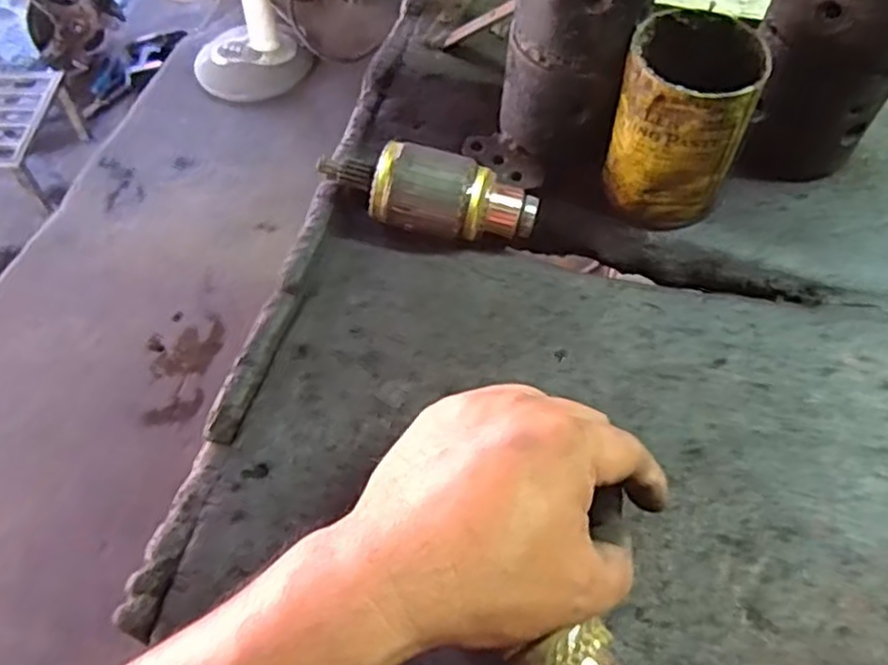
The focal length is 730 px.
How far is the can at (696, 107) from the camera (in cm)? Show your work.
Edges: (715, 13), (644, 227)
True size ≈ 13.7 cm
Size in the image = sqrt((715 - 644)^2 + (227 - 13)^2) = 225 px
Depth = focal length * true size / size in the image = 730 * 13.7 / 225 = 44.4 cm
